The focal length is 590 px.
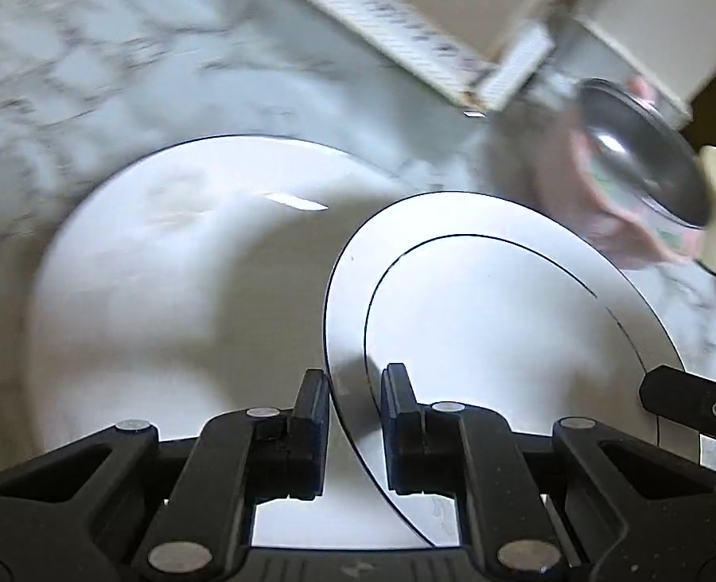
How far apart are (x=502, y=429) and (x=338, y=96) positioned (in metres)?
0.28

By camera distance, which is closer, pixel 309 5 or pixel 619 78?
pixel 309 5

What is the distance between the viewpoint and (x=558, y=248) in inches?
9.26

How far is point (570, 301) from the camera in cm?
22.9

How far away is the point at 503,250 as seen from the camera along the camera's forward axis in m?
0.23

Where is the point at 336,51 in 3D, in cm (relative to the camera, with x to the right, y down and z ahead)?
(-1.2, -13.8, 32.6)

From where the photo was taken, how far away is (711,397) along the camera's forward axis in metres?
0.20

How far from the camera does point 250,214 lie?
10.11 inches

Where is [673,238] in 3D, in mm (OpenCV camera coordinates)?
(182, -27, 309)

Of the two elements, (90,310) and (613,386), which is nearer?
(90,310)

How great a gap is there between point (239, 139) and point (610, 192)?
19.8 cm

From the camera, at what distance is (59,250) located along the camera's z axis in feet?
0.64

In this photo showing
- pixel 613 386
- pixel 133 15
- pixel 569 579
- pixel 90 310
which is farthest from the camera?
pixel 133 15

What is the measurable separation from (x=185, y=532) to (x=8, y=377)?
0.560 ft

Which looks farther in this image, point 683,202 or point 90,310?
point 683,202

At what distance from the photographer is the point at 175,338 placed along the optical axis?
0.714 feet

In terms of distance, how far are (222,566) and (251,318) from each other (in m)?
0.18

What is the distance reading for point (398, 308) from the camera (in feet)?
0.65

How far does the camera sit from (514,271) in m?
0.22

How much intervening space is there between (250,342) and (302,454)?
0.14 meters

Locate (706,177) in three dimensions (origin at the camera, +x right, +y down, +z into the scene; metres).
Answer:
(0.245, -0.074, 0.362)

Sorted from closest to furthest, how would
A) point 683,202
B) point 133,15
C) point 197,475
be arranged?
point 197,475 → point 133,15 → point 683,202

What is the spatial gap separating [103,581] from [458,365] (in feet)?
0.51
